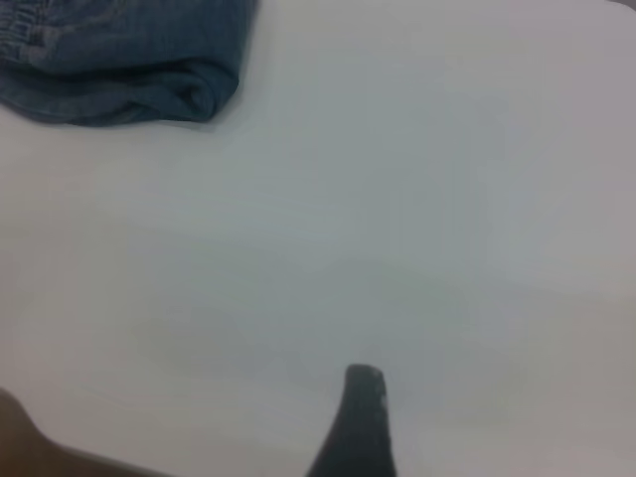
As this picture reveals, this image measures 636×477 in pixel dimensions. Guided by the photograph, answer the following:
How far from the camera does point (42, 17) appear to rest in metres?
0.564

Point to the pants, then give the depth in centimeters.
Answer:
(130, 60), 54.3 centimeters

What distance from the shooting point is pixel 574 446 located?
390 mm

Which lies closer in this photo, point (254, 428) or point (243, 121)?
point (254, 428)

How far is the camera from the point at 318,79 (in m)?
0.574

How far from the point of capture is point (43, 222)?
491 mm

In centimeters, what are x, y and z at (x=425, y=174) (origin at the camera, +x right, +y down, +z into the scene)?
(9.6, -5.8, 51.1)

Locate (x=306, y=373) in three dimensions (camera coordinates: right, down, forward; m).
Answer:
(-0.004, 0.090, 0.419)

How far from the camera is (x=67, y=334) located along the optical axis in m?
0.438

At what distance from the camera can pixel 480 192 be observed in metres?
0.500

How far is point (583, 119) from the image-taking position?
542mm

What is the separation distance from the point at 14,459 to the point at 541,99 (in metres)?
0.510

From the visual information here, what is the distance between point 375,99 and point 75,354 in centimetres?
33.4

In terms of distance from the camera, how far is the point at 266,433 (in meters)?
0.397

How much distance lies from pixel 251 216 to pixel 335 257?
0.078 meters

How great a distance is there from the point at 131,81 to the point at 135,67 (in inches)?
0.55

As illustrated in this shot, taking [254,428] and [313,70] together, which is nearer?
[254,428]
